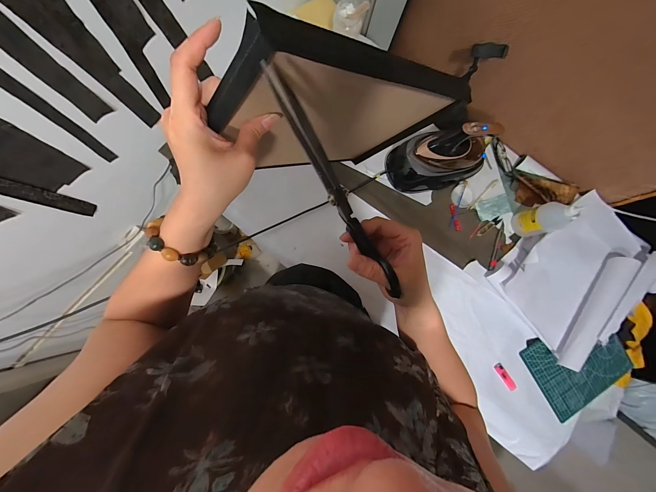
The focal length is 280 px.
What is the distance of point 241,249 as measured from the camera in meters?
1.480

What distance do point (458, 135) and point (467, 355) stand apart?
0.601 m

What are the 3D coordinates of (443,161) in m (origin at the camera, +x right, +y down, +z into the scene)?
(0.320, -0.233, 0.762)

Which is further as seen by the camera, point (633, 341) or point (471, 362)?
point (633, 341)

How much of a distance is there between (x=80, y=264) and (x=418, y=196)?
111.8 cm

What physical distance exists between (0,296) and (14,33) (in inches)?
28.25

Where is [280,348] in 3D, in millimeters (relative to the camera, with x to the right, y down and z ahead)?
(-44, 93, 251)

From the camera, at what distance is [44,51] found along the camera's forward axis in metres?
0.475

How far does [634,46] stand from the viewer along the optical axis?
2.081 ft

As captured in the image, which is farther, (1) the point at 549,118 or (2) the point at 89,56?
(1) the point at 549,118

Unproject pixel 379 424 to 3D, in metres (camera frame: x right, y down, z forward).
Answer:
(0.040, 0.139, 0.214)

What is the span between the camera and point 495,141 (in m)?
0.895

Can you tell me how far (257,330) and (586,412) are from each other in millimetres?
1470

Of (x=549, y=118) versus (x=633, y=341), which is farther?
(x=633, y=341)

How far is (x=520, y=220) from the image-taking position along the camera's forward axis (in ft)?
2.696

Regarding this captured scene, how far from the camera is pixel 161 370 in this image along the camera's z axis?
0.725 ft

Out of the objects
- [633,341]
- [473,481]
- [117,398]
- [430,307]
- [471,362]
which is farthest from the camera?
[633,341]

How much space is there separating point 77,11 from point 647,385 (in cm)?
197.8

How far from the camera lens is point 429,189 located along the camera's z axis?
2.748ft

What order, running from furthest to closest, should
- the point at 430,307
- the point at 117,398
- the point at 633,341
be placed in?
1. the point at 633,341
2. the point at 430,307
3. the point at 117,398

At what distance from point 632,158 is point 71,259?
5.463ft

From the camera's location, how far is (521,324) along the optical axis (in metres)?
0.803

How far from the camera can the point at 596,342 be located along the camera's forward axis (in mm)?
726
